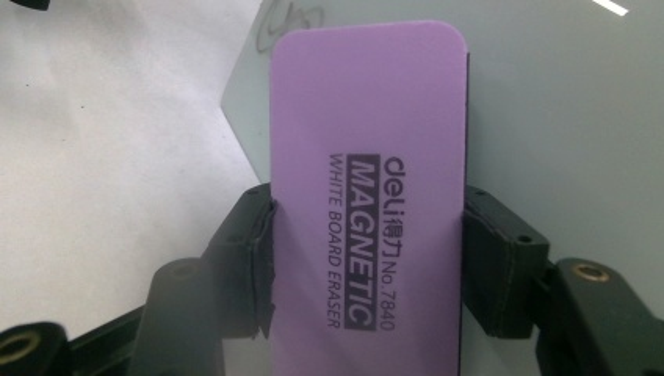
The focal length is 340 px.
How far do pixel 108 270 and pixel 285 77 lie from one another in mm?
114

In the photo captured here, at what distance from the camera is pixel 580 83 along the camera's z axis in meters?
0.083

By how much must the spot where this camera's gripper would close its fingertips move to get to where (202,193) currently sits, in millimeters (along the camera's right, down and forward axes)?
(-73, -4, 57)

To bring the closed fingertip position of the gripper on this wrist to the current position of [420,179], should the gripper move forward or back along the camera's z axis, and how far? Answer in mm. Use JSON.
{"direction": "back", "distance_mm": 36}

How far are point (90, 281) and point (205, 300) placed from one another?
0.108 metres

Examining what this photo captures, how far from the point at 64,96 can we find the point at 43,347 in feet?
0.617

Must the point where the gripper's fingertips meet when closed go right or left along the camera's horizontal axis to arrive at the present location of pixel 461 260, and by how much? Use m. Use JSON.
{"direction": "right", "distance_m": 0.021}

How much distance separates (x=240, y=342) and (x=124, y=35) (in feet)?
0.719

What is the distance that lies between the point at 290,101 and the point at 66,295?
0.120 metres

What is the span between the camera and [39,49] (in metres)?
0.205

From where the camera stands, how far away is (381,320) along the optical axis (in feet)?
0.254

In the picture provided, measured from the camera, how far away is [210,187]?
0.172 m

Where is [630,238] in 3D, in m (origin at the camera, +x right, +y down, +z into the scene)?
(0.067, 0.012, 0.076)

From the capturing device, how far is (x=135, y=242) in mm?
147

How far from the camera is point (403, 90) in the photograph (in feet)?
0.251

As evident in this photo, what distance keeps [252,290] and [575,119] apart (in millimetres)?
87

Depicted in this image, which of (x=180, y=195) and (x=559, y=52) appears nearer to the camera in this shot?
(x=559, y=52)

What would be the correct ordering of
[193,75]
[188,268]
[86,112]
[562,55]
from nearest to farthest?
[188,268]
[562,55]
[86,112]
[193,75]

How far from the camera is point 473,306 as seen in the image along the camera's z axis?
0.250ft

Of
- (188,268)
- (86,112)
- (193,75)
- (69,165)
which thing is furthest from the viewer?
(193,75)

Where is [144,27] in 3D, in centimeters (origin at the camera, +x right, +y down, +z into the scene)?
(-13.3, -11.4, 24.1)

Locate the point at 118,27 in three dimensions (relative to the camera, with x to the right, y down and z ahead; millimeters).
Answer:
(-148, -111, 234)

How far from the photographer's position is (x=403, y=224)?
3.02 inches

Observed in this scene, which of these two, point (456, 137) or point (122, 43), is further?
point (122, 43)

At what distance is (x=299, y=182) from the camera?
81 millimetres

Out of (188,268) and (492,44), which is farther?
(492,44)

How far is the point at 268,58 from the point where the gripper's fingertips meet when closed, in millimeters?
100
